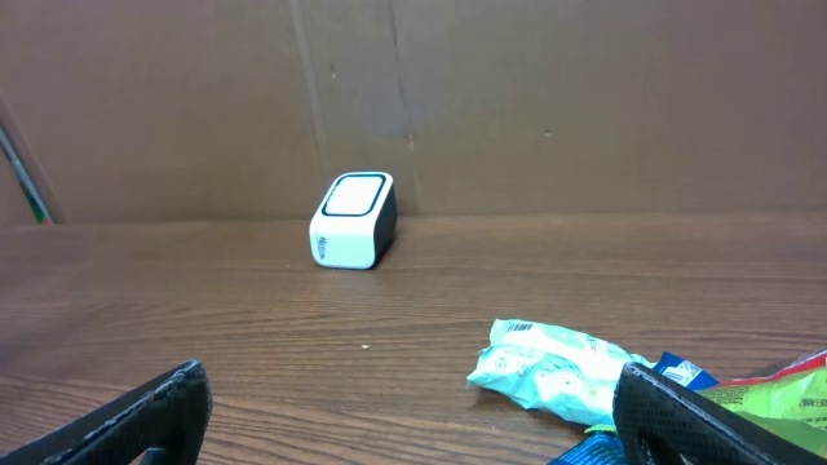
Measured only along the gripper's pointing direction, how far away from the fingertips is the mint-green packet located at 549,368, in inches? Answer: Still 6.4 inches.
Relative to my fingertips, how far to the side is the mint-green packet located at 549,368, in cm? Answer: Close to 10.1 centimetres right.
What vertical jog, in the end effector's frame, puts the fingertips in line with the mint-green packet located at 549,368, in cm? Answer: Move 14.6 centimetres down.
